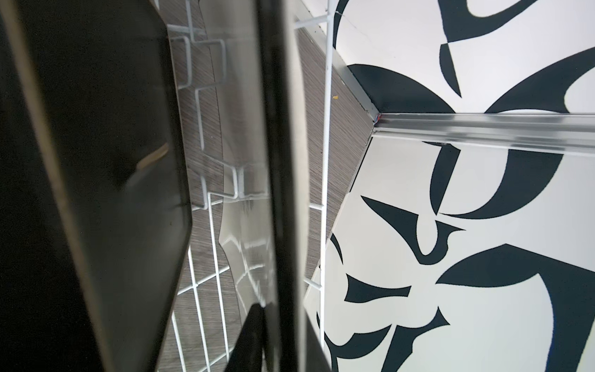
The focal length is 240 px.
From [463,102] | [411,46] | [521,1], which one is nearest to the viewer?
[521,1]

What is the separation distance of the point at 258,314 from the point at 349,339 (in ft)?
1.319

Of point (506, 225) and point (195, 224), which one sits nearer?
point (195, 224)

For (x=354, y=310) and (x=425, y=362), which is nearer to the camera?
(x=425, y=362)

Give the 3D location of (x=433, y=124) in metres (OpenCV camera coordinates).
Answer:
(0.229, -0.098, 0.423)

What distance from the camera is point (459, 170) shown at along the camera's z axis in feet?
1.316

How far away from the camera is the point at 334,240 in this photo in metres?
0.498

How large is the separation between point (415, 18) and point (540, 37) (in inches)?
4.59

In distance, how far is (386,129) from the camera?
47.9 centimetres

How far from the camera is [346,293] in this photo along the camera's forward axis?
0.445 m

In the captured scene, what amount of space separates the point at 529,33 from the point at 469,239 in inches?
9.45

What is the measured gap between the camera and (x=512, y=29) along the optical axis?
0.837ft

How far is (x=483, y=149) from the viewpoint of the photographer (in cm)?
38.9

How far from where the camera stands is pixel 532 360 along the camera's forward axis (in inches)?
11.49

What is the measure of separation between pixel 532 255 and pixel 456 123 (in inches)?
7.70

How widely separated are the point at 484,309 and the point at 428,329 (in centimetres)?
7.5

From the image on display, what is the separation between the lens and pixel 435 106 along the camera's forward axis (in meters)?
0.408

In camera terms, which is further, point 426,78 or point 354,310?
point 354,310

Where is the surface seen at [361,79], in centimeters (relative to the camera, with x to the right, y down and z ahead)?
(10.9, -17.2, 41.4)

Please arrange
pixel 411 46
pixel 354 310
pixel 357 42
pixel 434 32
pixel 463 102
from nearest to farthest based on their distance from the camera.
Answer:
1. pixel 434 32
2. pixel 411 46
3. pixel 357 42
4. pixel 463 102
5. pixel 354 310

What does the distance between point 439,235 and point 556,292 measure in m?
0.123

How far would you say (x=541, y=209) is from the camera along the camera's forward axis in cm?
32.9

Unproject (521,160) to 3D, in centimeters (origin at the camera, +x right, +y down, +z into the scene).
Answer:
(31.1, -3.5, 35.8)
